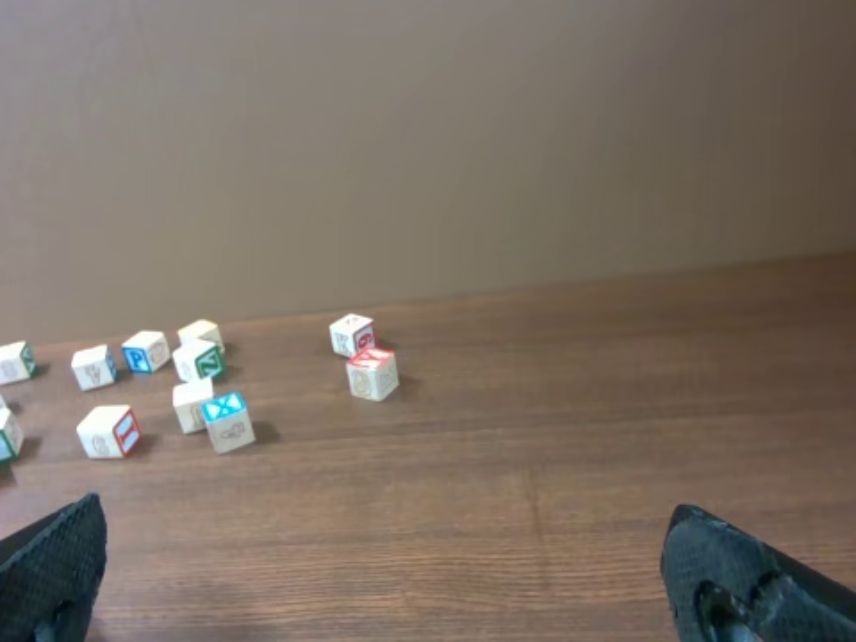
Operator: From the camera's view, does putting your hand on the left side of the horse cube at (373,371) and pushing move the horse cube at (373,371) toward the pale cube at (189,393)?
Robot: no
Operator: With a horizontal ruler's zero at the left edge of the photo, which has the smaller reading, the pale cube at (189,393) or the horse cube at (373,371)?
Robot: the pale cube
